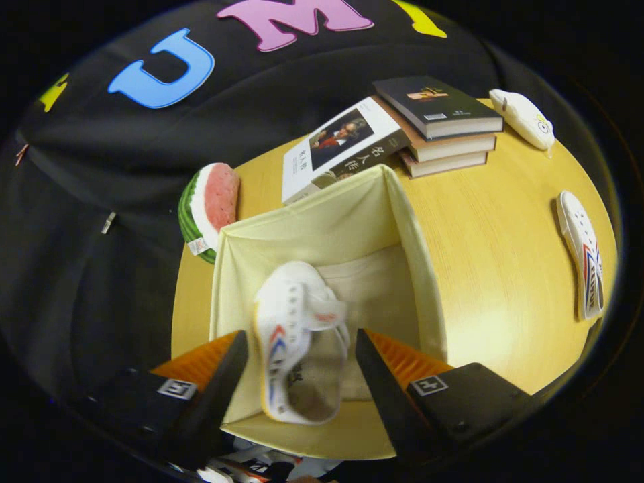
[request] How far is the watermelon-slice toy at (210, 208) away from the wooden table at (492, 268)?
[reply] 53.9 centimeters.
[request] Tell me the distance from the viewpoint to the spot at pixel (389, 387).
[reply] 7.7 centimeters.
[request] The spot at pixel (155, 267) is it farther from camera than the watermelon-slice toy at (210, 208)? Return a boolean.
[reply] True
